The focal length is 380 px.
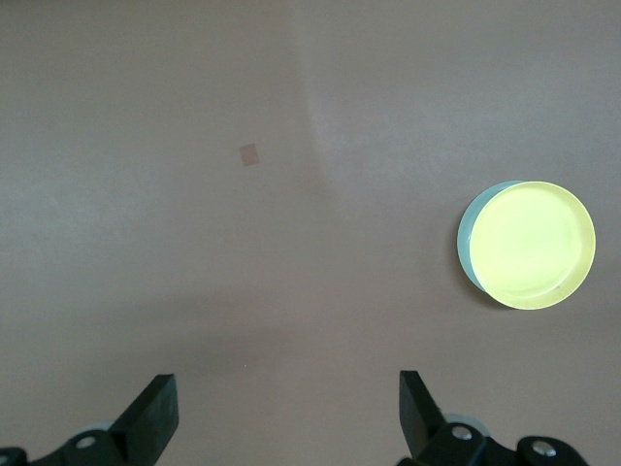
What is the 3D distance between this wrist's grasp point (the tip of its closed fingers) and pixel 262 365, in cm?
43.5

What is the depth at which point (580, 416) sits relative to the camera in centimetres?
58.8

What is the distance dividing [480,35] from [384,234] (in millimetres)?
324

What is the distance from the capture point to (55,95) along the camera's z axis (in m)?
0.54

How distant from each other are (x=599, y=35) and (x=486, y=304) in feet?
1.41

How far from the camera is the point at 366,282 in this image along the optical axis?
56.8 cm

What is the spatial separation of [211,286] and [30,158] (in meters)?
0.32

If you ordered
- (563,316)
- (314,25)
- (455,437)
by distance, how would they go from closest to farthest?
(455,437) < (314,25) < (563,316)

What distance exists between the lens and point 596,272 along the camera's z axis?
1.890ft

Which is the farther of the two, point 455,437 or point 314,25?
point 314,25

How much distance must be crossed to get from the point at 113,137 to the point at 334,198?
1.103ft

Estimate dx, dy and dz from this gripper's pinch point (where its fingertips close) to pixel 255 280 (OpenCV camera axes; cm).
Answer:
(-7.6, 0.2, 40.0)

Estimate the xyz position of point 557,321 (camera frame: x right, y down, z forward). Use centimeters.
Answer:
(37.9, 13.1, 57.9)

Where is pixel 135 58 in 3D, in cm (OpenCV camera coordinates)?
(-25.8, -25.8, 54.0)

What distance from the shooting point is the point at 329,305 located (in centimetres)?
56.9

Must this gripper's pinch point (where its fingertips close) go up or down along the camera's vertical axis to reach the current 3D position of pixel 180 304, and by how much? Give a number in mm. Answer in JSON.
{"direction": "down", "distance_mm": 39}

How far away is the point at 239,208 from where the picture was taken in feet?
1.83

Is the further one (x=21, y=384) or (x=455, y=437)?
(x=21, y=384)

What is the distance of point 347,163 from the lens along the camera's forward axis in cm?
55.6

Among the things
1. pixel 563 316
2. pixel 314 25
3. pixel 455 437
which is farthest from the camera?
pixel 563 316

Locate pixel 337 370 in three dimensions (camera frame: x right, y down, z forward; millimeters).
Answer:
(36, 204, 576)

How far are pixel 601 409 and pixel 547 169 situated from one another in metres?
0.39

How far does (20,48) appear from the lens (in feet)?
1.76

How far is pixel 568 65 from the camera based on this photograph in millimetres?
552

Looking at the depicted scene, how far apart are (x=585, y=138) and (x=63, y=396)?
2.900ft

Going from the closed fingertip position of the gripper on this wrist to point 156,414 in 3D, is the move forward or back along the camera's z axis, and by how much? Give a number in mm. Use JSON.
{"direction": "back", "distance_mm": 34}

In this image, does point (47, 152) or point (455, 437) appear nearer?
point (455, 437)
